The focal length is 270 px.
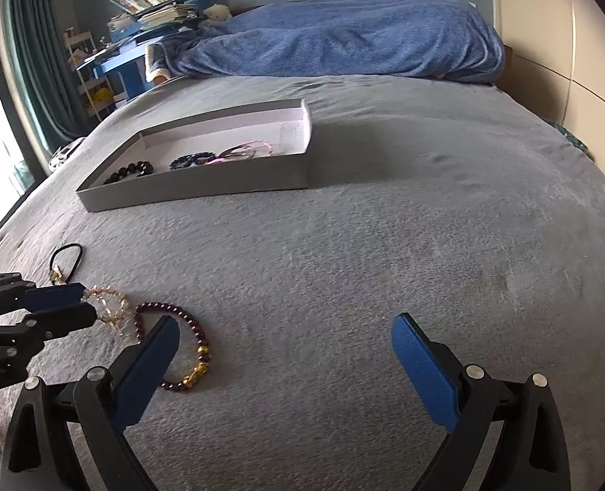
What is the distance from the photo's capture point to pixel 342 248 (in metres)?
0.19

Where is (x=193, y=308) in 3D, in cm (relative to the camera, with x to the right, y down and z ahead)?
(-7.1, 4.2, 16.2)

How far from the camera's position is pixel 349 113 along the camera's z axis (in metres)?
0.40

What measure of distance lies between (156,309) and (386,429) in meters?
0.16

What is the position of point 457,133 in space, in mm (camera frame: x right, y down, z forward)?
(244, -173, 336)

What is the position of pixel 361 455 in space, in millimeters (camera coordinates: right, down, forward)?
(30, 97, 93)

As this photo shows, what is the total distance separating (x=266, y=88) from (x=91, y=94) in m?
1.97

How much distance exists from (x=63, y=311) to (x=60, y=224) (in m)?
0.26

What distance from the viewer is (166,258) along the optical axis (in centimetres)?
19.7

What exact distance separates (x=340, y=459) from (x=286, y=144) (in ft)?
1.04

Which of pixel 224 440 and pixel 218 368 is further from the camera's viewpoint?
pixel 218 368

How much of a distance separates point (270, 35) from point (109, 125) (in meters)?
0.66

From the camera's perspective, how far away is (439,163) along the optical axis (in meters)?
0.27

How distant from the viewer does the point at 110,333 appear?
0.481 ft

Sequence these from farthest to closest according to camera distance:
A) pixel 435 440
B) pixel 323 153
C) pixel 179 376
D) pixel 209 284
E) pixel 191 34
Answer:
pixel 191 34, pixel 323 153, pixel 209 284, pixel 179 376, pixel 435 440

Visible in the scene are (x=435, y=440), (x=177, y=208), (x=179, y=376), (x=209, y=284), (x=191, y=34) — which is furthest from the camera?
(x=191, y=34)

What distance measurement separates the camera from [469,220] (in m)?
0.20

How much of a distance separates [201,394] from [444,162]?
323 mm

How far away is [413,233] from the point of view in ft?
0.64

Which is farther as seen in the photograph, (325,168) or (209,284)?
(325,168)

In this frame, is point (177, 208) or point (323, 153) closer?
point (177, 208)

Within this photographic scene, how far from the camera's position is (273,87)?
1.909ft

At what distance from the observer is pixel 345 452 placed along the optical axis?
9.5 centimetres
